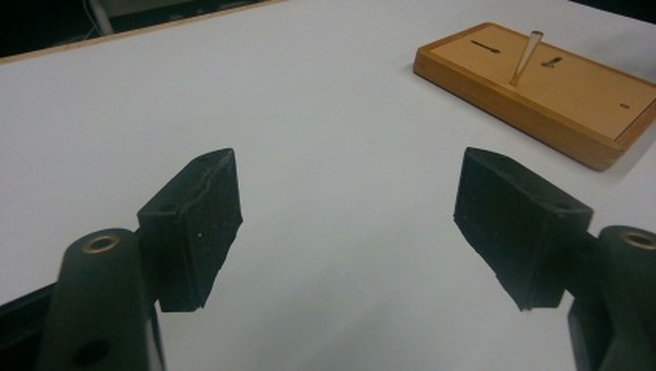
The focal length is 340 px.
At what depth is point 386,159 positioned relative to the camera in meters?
0.229

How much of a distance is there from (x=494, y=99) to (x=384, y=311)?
8.16 inches

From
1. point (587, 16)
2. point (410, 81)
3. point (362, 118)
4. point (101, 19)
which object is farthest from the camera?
point (101, 19)

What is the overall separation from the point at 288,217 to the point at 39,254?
0.122 m

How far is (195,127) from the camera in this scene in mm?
241

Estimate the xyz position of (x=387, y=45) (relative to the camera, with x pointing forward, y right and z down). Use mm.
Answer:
(367, 67, -153)

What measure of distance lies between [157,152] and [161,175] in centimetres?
2.4

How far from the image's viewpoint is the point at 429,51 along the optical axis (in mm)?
315

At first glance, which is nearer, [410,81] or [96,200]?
[96,200]

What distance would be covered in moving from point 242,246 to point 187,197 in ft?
0.335

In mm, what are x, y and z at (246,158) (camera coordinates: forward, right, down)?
(221, -52, -17)

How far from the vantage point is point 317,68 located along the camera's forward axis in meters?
0.317

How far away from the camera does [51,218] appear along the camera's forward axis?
0.177 metres

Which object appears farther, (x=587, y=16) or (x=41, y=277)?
(x=587, y=16)

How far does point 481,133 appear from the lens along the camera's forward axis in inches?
10.17

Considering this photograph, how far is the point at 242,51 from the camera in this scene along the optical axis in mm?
335

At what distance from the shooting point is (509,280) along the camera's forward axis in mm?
81

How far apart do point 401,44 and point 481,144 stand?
0.590 feet

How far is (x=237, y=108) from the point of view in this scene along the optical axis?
26.2 centimetres

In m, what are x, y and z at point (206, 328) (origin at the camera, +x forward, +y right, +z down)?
(0.142, -0.051, 0.061)

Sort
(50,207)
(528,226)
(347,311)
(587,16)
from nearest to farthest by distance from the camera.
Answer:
(528,226) → (347,311) → (50,207) → (587,16)

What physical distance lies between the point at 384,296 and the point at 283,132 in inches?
5.42

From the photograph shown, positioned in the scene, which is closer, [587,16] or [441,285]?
[441,285]
